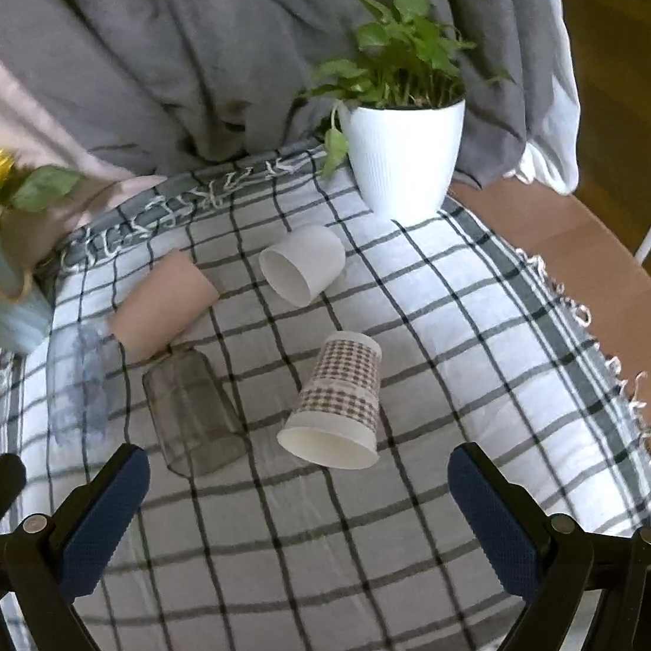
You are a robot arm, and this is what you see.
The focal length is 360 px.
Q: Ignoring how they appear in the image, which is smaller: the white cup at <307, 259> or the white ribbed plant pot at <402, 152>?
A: white cup
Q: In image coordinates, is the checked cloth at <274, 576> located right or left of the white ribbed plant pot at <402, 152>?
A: left
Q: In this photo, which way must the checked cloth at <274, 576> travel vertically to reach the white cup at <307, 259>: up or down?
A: up
